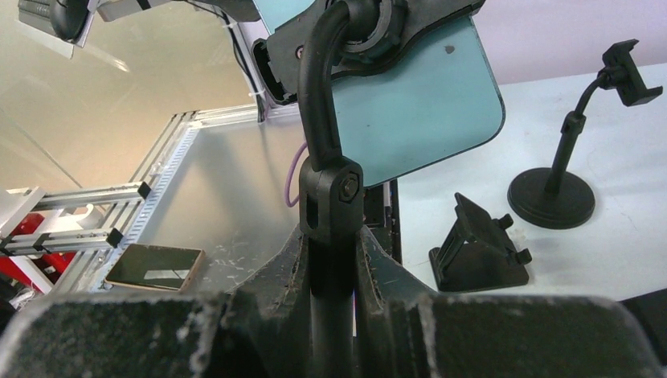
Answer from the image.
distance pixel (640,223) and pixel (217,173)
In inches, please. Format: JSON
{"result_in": 28.2}
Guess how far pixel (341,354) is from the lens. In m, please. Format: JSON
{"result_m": 0.107}
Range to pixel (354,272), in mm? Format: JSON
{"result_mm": 106}
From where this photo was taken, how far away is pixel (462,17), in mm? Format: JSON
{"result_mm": 114}
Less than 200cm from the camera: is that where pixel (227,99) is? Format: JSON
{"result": true}
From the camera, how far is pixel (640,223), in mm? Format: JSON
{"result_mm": 455}
